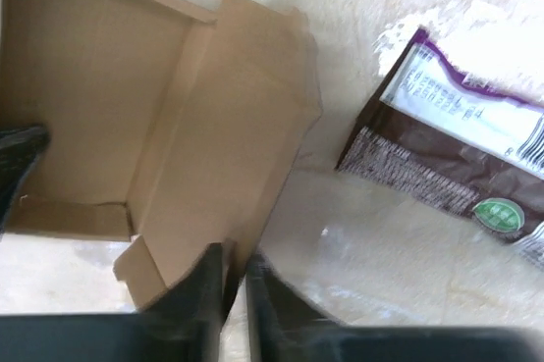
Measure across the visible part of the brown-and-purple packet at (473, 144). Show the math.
True size ≈ 4.6 cm
Opposite edges: (442, 210), (499, 91)
Apparent size = √((499 − 442)² + (210 − 91)²) = 132 px
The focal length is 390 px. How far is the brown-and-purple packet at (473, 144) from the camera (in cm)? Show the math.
Distance from the camera = focal length × true size ÷ apparent size = 390 × 4.6 ÷ 132 = 13.6 cm
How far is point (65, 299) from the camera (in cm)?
30.0
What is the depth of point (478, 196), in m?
0.14
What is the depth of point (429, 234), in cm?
16.7
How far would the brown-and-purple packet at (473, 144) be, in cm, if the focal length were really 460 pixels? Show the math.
Distance from the camera = focal length × true size ÷ apparent size = 460 × 4.6 ÷ 132 = 16.0 cm
